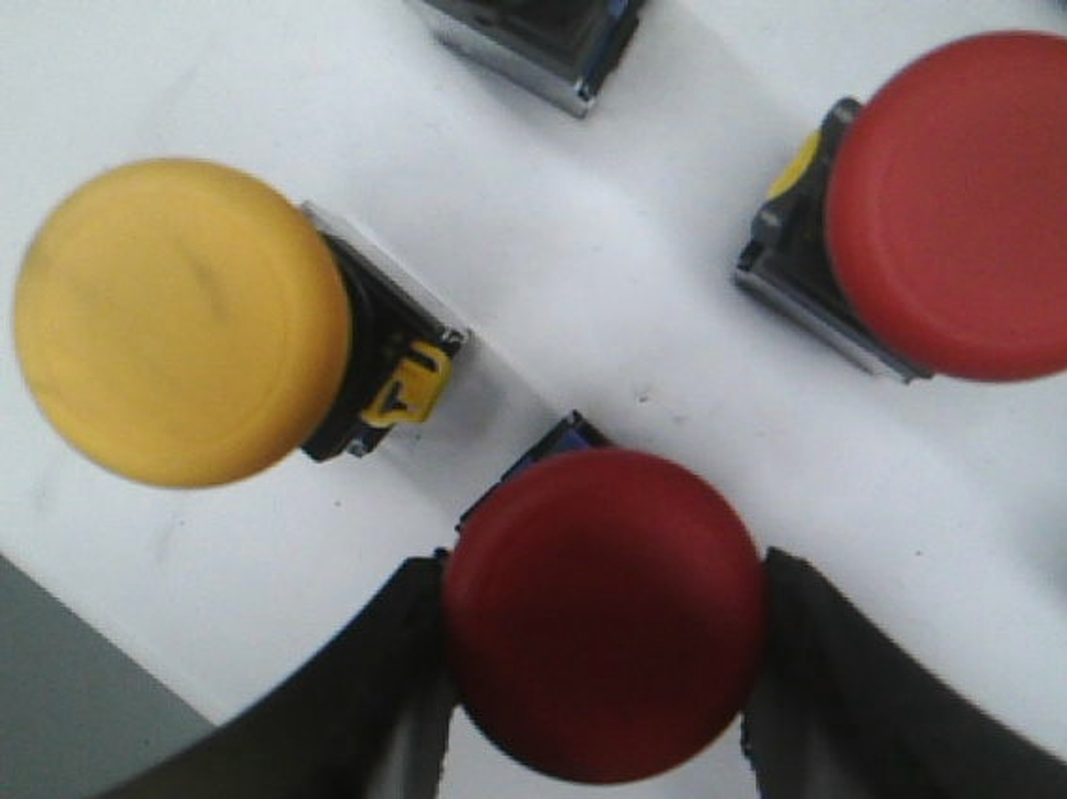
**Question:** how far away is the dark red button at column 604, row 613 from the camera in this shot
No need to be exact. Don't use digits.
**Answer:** four inches

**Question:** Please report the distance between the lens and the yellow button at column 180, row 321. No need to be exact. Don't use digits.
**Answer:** four inches

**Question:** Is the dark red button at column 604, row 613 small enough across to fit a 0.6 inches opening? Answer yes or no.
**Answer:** no

